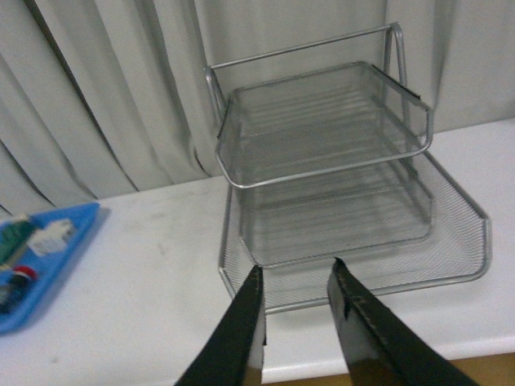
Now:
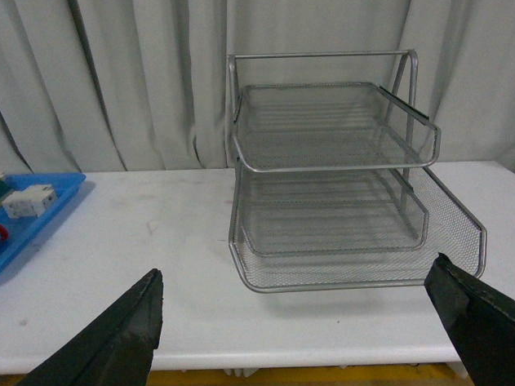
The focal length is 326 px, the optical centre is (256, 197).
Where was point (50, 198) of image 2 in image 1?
[69, 232]
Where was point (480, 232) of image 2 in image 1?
[482, 221]
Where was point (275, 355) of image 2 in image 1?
[286, 369]
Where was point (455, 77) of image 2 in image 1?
[455, 38]
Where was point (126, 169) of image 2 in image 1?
[137, 189]
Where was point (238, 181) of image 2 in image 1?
[229, 197]
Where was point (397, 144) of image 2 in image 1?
[396, 126]
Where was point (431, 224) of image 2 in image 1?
[437, 212]
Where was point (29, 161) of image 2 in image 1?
[49, 196]
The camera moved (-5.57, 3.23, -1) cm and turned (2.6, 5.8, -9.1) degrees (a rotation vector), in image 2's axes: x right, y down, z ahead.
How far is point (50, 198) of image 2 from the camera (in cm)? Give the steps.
Match in image 1: (69, 232)
Lens distortion: small
Without the rotation = (69, 232) rotated by (-2.6, -5.8, 9.1) degrees = (17, 215)
Parallax in x = 17 - 50 = -33 px
Pixels from centre = 17 - 256 = -239 px
Depth = (focal length × move right - pixels from centre × move ahead) / parallax = (326 × (-5.57) - (-239) × (-1)) / (-33) = (-1815.82 - 239) / (-33) = -2054.82 / (-33) = 62.3 cm
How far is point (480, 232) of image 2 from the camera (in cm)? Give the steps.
Match in image 1: (482, 221)
Lens distortion: small
Without the rotation = (482, 221) rotated by (-2.6, -5.8, 9.1) degrees = (430, 265)
Parallax in x = 430 - 480 = -50 px
Pixels from centre = 430 - 256 = 174 px
Depth = (focal length × move right - pixels from centre × move ahead) / parallax = (326 × (-5.57) - 174 × (-1)) / (-50) = (-1815.82 - (-174)) / (-50) = -1641.82 / (-50) = 32.8 cm
